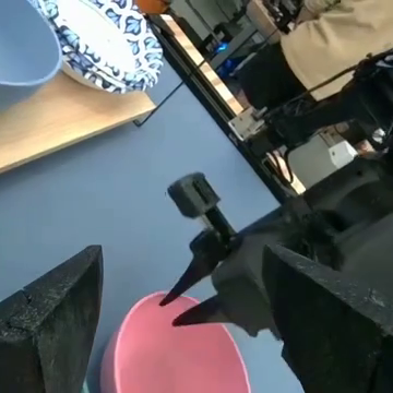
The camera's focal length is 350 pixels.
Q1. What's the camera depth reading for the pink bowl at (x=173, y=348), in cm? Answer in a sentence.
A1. The pink bowl at (x=173, y=348) sits about 37.0 centimetres away.

